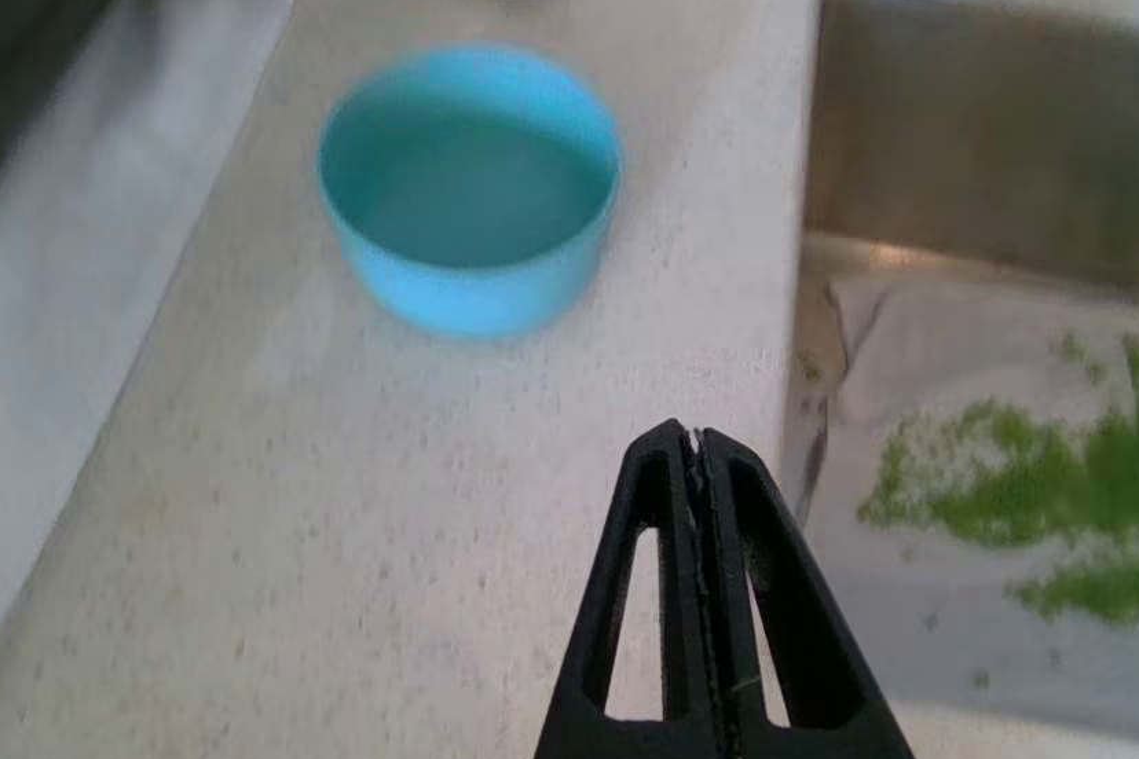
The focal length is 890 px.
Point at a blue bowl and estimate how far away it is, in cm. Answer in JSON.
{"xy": [468, 151], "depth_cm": 37.5}
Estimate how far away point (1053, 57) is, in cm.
53.2
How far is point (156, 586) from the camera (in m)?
0.318
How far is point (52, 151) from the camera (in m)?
0.367
